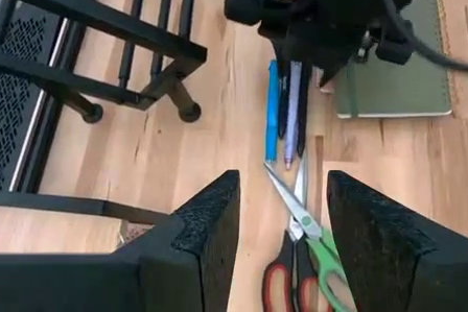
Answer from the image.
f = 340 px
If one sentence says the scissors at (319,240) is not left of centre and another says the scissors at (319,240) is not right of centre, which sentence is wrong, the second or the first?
The second.
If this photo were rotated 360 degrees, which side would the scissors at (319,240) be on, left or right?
Right.
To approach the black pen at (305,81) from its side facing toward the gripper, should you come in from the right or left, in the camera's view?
Left.
